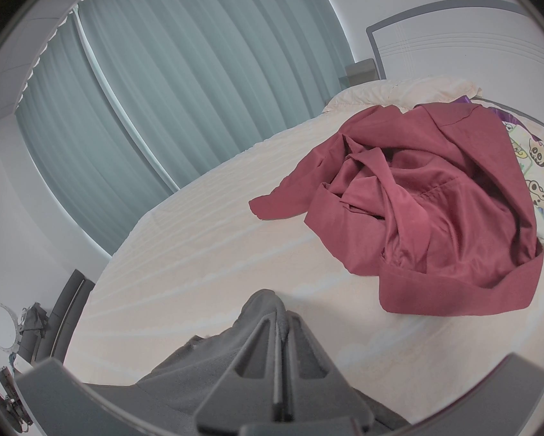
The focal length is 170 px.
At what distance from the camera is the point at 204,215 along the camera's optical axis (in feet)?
1.527

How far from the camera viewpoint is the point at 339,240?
6.49 inches

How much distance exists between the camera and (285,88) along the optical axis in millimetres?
1049

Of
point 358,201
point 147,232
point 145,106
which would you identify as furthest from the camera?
point 145,106

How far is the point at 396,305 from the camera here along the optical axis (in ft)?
0.332

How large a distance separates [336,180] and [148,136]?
60.34 inches

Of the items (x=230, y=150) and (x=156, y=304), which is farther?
(x=230, y=150)

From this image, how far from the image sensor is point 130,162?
1.175 meters

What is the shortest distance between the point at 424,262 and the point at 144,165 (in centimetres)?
173.3

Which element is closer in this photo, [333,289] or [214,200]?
[333,289]

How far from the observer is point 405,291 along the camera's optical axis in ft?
0.305

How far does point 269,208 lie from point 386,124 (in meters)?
0.212

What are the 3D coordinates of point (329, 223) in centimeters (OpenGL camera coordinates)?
(6.5, -0.6, -18.3)

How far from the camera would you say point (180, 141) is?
1162mm

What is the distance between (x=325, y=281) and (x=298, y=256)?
5.1 cm

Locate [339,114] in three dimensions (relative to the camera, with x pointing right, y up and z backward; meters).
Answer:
(0.319, 0.495, -0.688)

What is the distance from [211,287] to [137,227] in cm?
112.5

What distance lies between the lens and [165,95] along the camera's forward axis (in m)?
0.946

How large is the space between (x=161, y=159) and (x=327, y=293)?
1554 mm

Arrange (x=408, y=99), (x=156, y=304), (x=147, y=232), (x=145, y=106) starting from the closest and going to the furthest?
(x=156, y=304)
(x=408, y=99)
(x=147, y=232)
(x=145, y=106)

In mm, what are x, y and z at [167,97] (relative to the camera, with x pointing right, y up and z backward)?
(-778, 897, -960)

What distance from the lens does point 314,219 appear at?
0.679ft

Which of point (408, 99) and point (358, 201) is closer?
point (358, 201)
